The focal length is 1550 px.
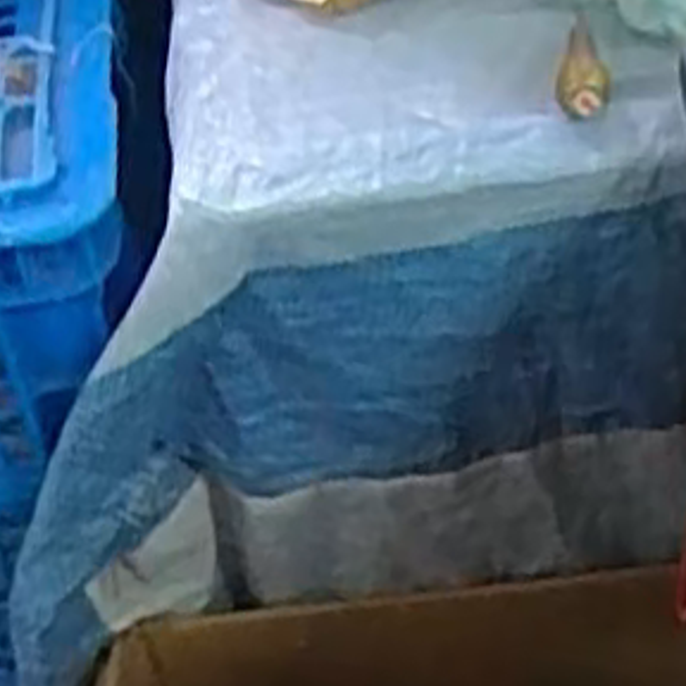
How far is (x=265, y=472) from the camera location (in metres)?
0.676

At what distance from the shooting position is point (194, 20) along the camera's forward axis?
0.667 metres

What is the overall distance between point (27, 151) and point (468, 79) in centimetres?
17.4

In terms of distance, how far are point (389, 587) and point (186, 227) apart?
219 millimetres

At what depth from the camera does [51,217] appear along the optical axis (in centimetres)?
58.9

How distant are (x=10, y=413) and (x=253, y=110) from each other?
0.165 meters

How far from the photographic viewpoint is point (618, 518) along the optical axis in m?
0.711

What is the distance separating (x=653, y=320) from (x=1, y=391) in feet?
0.888

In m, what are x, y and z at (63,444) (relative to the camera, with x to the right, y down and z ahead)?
(-0.112, 0.041, 0.630)

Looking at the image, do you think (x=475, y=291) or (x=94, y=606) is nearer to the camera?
(x=475, y=291)

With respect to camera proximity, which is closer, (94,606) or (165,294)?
(165,294)

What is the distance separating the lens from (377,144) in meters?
0.596

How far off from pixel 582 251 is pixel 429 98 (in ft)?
0.277

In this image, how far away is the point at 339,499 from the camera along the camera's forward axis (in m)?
0.687

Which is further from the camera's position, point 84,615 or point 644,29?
point 84,615

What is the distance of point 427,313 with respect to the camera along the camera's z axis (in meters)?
0.619

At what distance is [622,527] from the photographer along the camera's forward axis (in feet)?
2.348

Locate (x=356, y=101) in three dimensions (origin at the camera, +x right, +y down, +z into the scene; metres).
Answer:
(0.005, -0.094, 0.611)

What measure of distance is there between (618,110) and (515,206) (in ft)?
0.182

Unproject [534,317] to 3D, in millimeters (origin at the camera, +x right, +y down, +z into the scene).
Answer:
(78, -10, 630)

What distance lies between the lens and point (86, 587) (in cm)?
70.3
